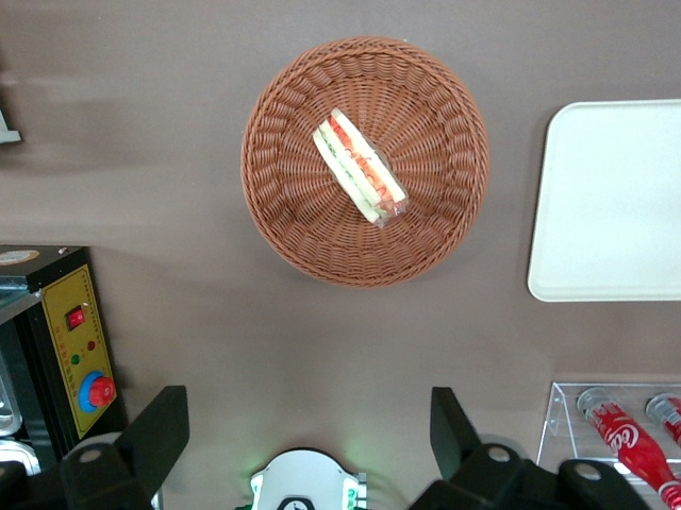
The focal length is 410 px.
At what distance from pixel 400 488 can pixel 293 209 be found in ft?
1.745

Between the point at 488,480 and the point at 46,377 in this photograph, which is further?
the point at 46,377

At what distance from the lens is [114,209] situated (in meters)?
0.573

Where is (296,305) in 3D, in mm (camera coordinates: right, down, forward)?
(-70, 67, 613)

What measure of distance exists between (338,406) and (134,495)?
620 millimetres

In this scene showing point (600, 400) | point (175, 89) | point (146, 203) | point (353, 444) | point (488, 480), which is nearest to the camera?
point (488, 480)

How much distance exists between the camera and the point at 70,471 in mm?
98

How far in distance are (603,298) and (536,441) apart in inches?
10.61

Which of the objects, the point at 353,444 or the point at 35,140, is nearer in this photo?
the point at 35,140

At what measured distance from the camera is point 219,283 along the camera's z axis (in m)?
0.605

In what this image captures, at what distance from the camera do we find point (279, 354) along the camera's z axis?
643 mm

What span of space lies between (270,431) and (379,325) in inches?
10.75

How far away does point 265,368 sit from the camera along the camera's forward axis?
0.653 meters

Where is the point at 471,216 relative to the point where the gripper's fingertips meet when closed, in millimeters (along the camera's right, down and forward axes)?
(168, -106, 336)

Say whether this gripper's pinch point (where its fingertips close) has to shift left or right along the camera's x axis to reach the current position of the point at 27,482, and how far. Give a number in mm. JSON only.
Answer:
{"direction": "left", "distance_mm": 65}

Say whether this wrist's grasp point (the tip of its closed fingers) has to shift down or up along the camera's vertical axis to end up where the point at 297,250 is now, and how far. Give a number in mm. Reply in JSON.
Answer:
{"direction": "up", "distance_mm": 66}

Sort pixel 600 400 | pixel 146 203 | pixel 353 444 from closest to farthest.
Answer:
1. pixel 146 203
2. pixel 600 400
3. pixel 353 444

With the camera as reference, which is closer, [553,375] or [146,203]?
[146,203]

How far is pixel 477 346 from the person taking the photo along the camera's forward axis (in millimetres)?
625

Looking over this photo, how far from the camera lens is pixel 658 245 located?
559mm

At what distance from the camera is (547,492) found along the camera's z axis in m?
0.097

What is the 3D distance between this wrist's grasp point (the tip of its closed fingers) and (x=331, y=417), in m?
0.557

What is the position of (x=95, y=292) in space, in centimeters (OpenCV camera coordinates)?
(-37.3, 4.8, 61.7)

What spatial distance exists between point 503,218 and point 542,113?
5.41 inches

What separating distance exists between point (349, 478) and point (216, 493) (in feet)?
0.840

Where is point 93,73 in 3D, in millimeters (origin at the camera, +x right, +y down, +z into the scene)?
(-314, -234, 513)

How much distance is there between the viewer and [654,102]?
19.48 inches
